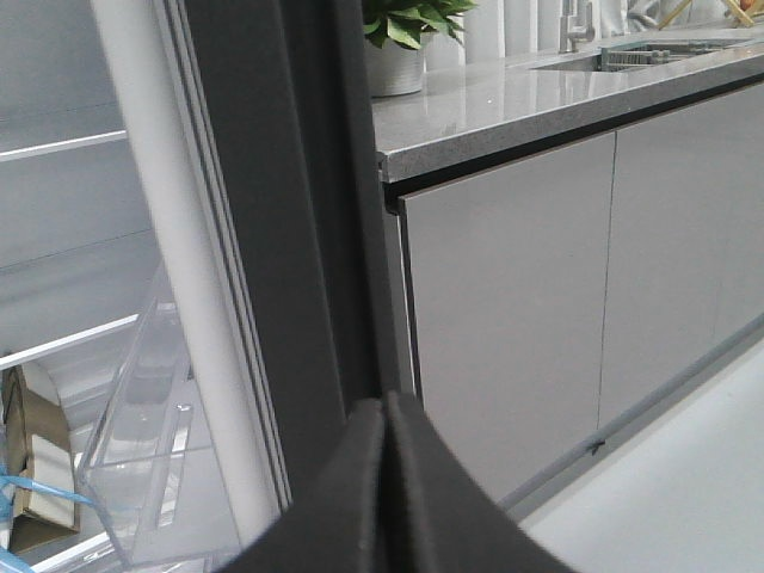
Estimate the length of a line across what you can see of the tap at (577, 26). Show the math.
Actual size ≈ 8.5 cm
Edges: (560, 26), (593, 27)
Size in pixels = √((593 − 560)² + (27 − 26)²) = 33 px
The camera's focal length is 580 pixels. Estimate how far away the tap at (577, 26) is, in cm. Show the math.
Distance from the camera = focal length × actual size ÷ size in pixels = 580 × 8.5 ÷ 33 = 149.4 cm
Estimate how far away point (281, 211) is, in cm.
20.8
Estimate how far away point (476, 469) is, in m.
1.036
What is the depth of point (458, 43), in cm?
153.5
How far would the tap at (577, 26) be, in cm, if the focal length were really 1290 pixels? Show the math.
Distance from the camera = focal length × actual size ÷ size in pixels = 1290 × 8.5 ÷ 33 = 332.3 cm
